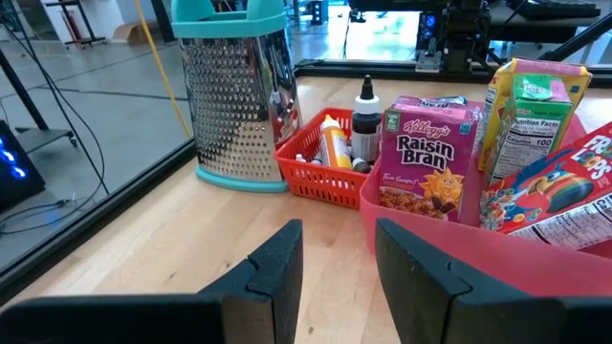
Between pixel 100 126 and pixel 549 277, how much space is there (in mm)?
3366

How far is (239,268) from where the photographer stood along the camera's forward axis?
0.069 meters

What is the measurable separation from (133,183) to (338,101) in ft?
1.306

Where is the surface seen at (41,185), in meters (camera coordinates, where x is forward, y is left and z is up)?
(2.050, 1.789, -0.074)

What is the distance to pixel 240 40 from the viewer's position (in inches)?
11.96

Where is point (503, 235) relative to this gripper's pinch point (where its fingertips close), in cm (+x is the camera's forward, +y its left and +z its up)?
(9.4, -11.9, -2.1)

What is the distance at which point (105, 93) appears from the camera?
143.90 inches

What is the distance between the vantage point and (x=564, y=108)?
247mm

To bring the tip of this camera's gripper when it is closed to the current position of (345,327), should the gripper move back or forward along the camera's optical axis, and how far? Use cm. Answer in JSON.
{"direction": "forward", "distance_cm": 12.4}

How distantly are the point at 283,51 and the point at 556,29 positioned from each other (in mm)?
892

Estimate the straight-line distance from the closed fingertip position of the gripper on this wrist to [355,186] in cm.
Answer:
21.3

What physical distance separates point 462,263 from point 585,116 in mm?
597

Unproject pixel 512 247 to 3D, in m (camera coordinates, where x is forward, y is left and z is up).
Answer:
(0.207, -0.138, -0.049)

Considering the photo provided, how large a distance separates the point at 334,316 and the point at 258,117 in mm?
215

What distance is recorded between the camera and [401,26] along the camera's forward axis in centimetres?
342.4

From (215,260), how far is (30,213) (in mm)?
2224

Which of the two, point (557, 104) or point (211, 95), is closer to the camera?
point (557, 104)

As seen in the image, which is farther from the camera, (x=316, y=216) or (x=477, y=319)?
(x=316, y=216)

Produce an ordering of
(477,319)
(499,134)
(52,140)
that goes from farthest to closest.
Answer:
(52,140), (499,134), (477,319)

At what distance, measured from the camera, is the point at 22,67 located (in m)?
3.723

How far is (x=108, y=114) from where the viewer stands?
3084mm

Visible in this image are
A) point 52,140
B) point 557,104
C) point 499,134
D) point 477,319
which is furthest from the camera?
point 52,140

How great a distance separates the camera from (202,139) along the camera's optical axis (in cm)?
38.7

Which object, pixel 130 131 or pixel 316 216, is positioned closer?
pixel 316 216

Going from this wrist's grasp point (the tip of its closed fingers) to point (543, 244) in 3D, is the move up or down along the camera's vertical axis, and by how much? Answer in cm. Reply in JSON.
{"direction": "down", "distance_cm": 2.5}

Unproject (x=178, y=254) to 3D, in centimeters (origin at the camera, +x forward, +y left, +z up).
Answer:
(30.7, 13.0, -8.0)

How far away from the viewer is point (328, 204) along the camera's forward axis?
356mm
